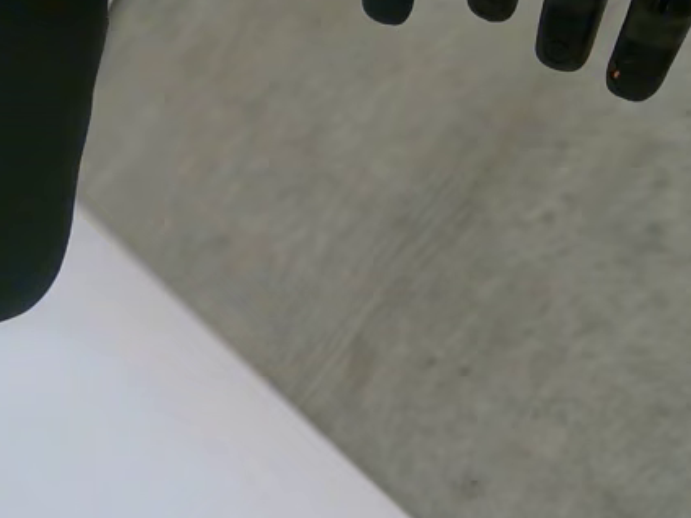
**Question:** In this picture, how far from the camera is the point at column 678, row 469?
**Answer:** 61 cm

**Question:** In this picture, how far from the camera is the point at column 136, row 150?
**Answer:** 91 cm

**Question:** In this picture, how far from the camera is the point at column 501, row 100?
**Answer:** 70 cm

**Question:** In this picture, how far from the camera is the point at column 123, row 175?
**Answer:** 92 cm

**Question:** In this picture, how far from the camera is the point at column 191, row 21?
**Answer:** 88 cm

**Question:** In this picture, how far from the camera is the point at column 227, row 266?
**Answer:** 84 cm

**Question:** Could you estimate how far the point at column 660, row 461 is from the camera?
**Answer:** 62 cm

**Question:** The point at column 136, row 150 is how far from the point at column 660, row 461?
**Answer:** 76 cm

